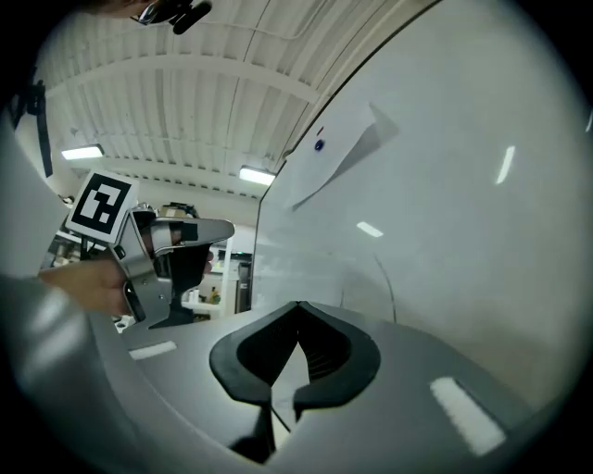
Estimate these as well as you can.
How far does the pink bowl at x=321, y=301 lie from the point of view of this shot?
The camera can't see the pink bowl from here.
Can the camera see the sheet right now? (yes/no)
yes
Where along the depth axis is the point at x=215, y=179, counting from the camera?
It's roughly 207.8 cm from the lens.
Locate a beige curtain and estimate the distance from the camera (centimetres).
This image doesn't seem to have a beige curtain in it.
